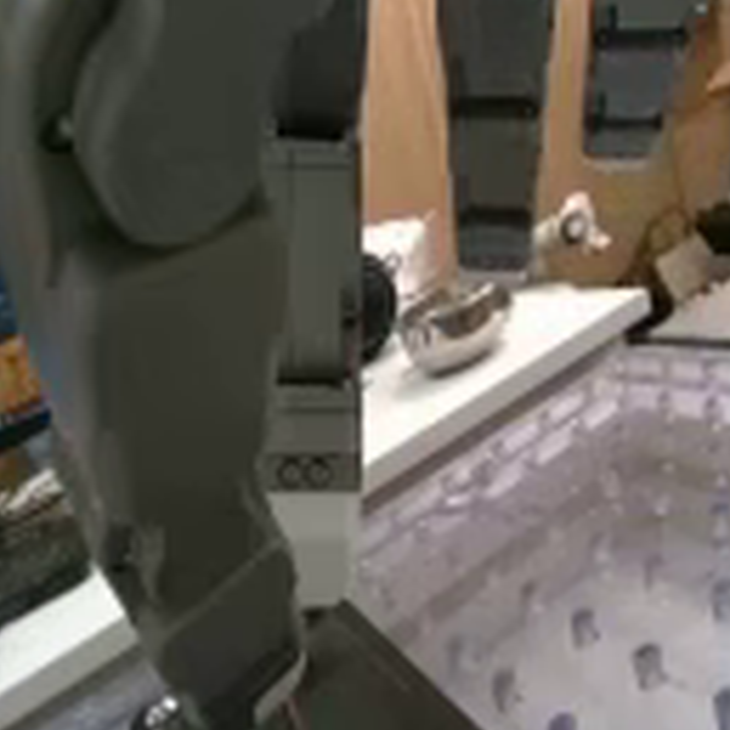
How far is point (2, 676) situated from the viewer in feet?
1.846

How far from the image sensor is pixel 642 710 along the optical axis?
6.12 inches

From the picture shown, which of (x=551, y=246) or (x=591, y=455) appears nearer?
(x=591, y=455)

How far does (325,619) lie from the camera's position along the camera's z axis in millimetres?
236

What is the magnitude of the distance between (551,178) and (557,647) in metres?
2.990

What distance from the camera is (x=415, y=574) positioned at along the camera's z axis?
257mm

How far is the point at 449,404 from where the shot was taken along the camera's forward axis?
665 mm

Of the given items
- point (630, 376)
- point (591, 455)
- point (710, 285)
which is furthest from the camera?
point (710, 285)

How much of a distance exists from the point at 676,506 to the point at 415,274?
0.905 metres

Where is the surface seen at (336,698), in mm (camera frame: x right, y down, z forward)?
(-7, 63, 194)

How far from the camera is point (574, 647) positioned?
18.4cm

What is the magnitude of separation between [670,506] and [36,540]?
0.699m

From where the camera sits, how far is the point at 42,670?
0.543 metres

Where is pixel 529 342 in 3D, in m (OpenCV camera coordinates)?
(0.155, -0.016, 0.721)

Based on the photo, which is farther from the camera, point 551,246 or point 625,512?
point 551,246

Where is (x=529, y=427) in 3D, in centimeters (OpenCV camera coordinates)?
(7.0, 2.0, 32.7)

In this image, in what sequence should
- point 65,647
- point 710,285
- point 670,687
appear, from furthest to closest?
point 710,285 > point 65,647 > point 670,687

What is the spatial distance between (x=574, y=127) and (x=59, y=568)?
2759 millimetres

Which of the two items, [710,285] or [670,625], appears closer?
[670,625]

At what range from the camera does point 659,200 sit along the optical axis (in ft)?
10.643

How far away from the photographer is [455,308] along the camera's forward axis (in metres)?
0.744

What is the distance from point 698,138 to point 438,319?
2790 mm

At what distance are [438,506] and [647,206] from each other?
10.502 ft
